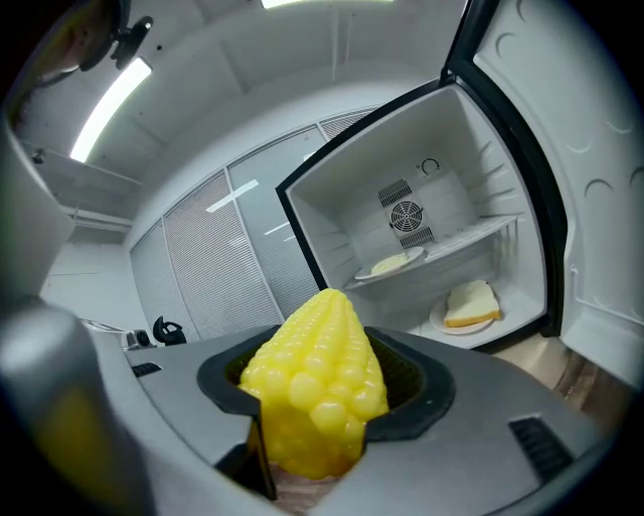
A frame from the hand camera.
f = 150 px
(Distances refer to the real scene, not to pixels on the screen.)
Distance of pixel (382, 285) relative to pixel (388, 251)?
0.11 metres
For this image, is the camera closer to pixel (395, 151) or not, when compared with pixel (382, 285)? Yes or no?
Yes
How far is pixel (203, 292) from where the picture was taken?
1.34 metres
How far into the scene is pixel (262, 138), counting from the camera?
1.37 metres
